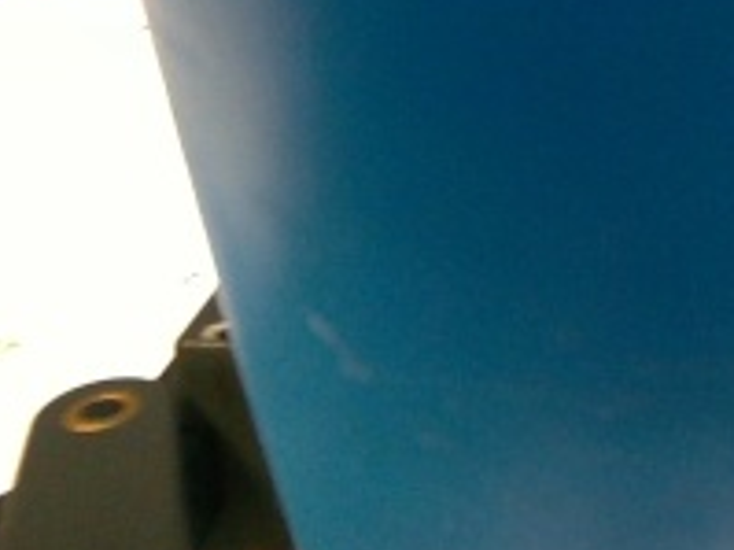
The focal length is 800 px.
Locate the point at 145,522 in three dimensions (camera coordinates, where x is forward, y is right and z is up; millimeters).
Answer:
(68, -17, -19)

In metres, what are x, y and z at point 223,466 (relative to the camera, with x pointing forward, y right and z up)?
(0.083, -0.014, -0.019)

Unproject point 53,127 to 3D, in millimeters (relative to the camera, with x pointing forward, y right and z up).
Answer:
(259, -94, 46)

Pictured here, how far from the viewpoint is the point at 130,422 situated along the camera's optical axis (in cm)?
7.9

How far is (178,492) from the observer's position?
0.233 feet

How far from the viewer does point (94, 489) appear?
72mm

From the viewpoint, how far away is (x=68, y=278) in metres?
0.212

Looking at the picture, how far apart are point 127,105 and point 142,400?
0.201 m

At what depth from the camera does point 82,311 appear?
204 millimetres

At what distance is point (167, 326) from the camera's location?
0.647 ft

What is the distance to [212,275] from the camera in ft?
0.680

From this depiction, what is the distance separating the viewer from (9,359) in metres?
0.196

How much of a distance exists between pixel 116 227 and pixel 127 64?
3.32 inches

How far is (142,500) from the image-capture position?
70 mm
